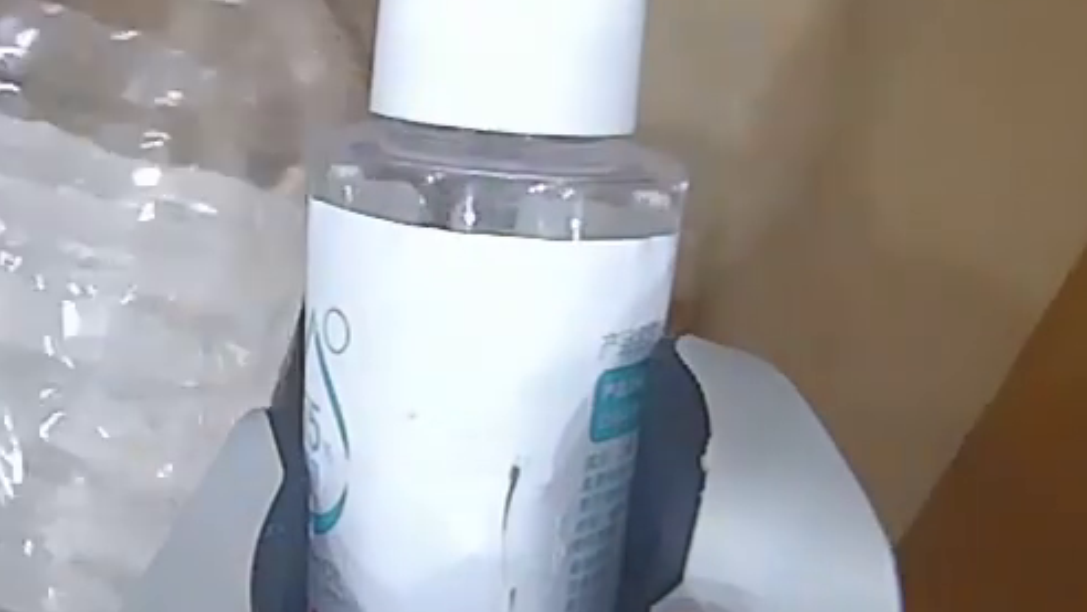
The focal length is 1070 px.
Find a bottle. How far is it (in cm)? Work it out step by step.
Location: (491, 230)
Edge pixels: (310, 254), (674, 265)
Size in the image = sqrt((674 - 310)^2 + (265 - 254)^2) = 364 px
Actual size: about 3.6 cm
Distance = focal length * actual size / size in the image = 1070 * 3.6 / 364 = 10.6 cm
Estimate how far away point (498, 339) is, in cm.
10.0
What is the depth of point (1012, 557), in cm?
14.8
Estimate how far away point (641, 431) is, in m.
0.111
